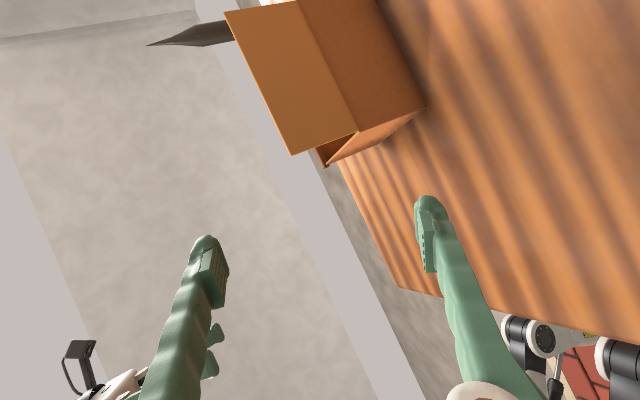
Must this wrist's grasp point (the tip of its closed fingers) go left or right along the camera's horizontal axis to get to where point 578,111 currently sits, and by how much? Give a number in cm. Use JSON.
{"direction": "right", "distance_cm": 19.3}

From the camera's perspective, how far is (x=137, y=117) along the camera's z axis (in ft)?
14.592

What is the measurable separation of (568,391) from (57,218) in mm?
5735

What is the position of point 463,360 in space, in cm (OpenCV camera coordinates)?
(4.3, 4.9, 8.0)

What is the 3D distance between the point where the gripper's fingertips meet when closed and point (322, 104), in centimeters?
15.3

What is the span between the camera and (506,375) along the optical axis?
0.214 feet

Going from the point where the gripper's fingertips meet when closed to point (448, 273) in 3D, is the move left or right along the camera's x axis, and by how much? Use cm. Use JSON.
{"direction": "right", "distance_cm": 5.2}

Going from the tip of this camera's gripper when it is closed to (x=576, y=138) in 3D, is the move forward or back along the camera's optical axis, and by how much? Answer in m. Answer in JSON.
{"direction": "forward", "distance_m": 0.029}

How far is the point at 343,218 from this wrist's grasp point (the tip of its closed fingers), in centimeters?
266.9

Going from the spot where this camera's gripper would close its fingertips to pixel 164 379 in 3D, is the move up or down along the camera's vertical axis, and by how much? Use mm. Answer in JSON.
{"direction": "down", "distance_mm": 32}

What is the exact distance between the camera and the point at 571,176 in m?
0.216

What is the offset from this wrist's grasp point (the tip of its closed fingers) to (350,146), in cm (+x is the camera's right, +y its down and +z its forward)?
(3.9, -9.1, 15.5)

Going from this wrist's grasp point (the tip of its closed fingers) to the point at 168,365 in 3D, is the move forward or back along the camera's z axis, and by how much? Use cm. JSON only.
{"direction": "back", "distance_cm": 8.8}

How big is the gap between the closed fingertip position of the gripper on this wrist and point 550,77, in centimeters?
21.5

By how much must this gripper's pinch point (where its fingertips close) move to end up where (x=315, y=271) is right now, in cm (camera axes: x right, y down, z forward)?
(-8.1, 128.9, 468.0)

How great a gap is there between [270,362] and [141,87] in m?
5.147

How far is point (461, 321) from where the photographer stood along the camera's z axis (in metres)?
0.083

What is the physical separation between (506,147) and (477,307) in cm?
22.5

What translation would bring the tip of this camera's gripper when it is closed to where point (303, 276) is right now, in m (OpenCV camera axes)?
(-0.297, 1.358, 4.602)

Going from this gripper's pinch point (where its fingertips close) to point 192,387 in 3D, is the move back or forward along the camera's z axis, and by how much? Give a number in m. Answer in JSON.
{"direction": "back", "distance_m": 0.084}
